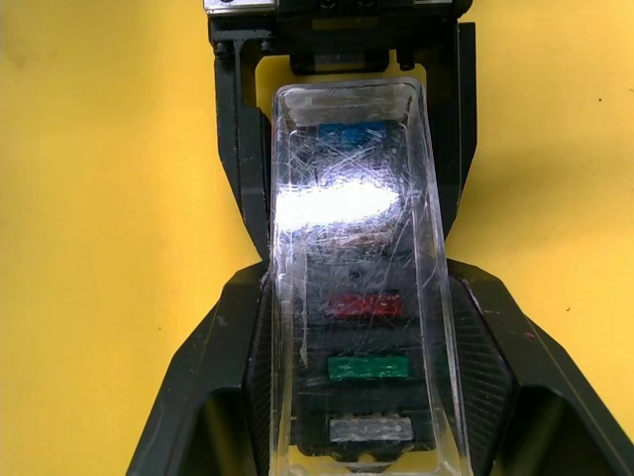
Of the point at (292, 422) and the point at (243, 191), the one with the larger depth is the point at (243, 191).
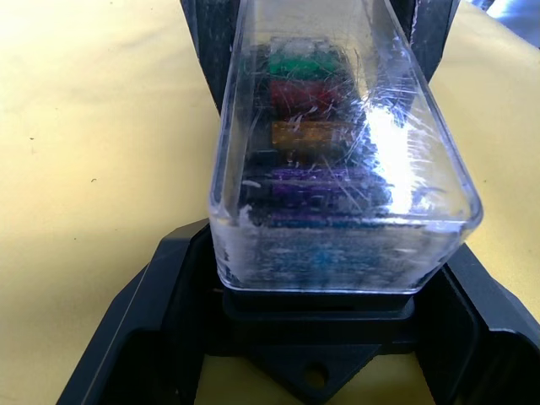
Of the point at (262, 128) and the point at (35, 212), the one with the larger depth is the point at (35, 212).
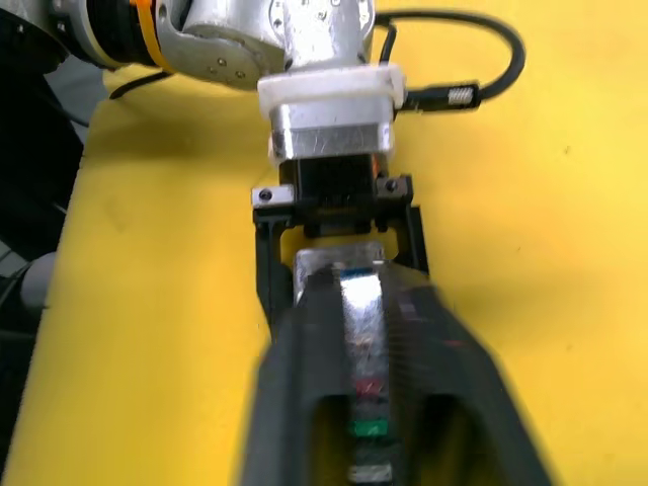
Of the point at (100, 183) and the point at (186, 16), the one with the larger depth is the point at (100, 183).
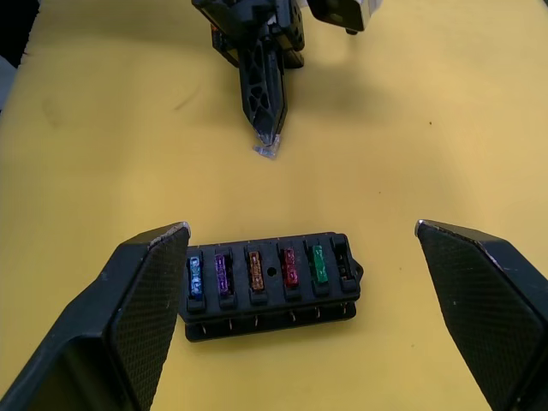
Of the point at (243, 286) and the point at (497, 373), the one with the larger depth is the point at (243, 286).
